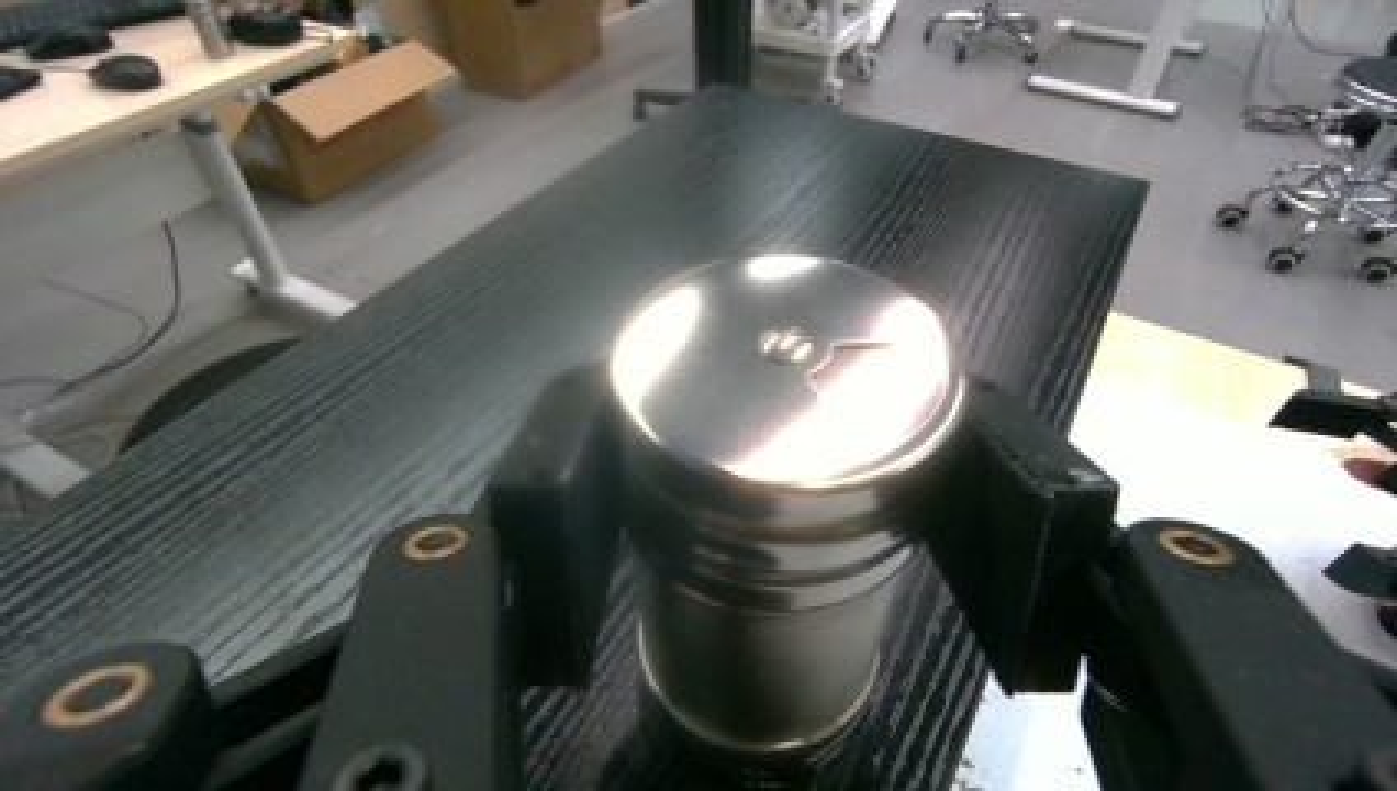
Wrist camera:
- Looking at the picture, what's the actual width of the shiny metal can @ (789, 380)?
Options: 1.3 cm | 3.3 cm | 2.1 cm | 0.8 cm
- 3.3 cm
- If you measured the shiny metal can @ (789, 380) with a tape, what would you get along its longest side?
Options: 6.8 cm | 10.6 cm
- 6.8 cm
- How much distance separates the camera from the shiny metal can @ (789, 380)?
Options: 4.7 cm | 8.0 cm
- 8.0 cm
